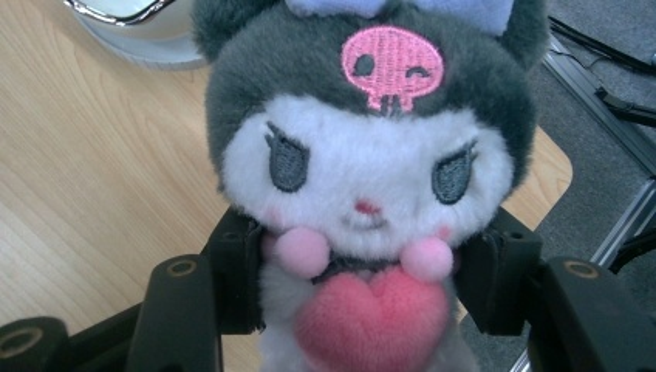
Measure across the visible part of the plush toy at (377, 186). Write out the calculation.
Actual size: about 6.7 cm
Endpoints: (220, 186), (515, 186)
Size in the image = 515 - 220 = 295 px
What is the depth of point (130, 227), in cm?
27.4
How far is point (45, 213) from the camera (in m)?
0.27
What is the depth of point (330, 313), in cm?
6.9
